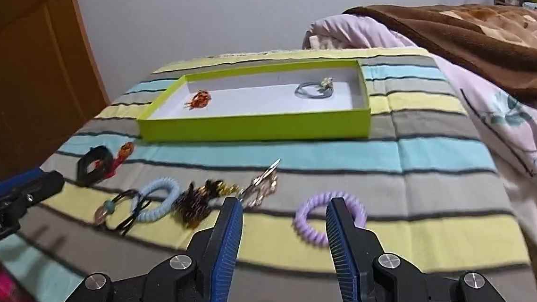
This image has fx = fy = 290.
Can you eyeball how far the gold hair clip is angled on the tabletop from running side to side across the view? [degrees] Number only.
44
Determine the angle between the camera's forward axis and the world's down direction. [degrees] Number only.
55
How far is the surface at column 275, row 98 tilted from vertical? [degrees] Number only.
89
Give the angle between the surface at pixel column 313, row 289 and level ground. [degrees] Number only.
0
